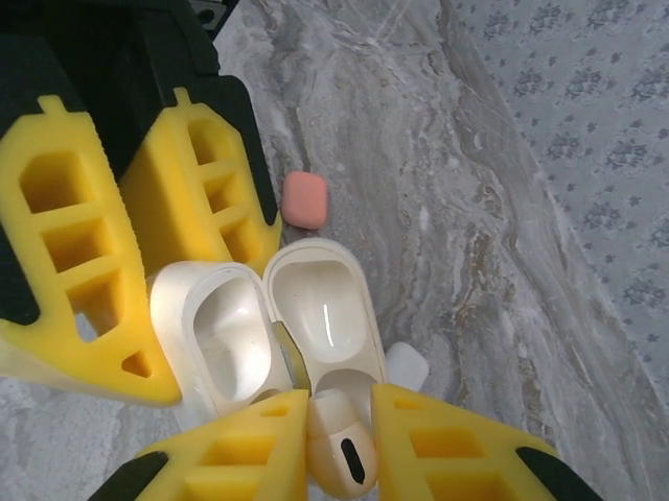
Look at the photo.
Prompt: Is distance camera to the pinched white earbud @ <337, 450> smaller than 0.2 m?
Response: Yes

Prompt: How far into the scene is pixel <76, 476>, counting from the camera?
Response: 26.6 cm

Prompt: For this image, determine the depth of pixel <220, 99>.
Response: 9.8 cm

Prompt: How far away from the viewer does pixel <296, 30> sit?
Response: 51.4 cm

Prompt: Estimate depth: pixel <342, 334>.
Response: 9.0 cm

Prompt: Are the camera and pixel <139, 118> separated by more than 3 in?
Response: Yes

